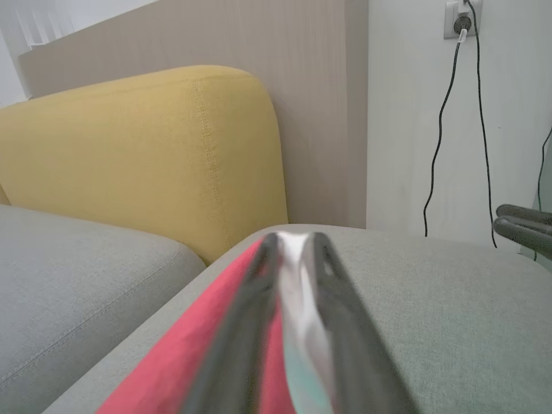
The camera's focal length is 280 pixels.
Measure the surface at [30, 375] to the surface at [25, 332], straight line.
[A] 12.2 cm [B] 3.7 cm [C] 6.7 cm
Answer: [C]
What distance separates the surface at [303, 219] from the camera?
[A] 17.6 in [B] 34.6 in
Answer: [B]
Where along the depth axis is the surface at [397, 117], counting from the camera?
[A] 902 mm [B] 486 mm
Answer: [A]
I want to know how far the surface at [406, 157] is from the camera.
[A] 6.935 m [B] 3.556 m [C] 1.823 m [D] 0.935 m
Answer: [D]
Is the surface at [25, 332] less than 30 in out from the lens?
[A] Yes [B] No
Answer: [A]
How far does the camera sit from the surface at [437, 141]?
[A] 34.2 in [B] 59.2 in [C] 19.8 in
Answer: [A]
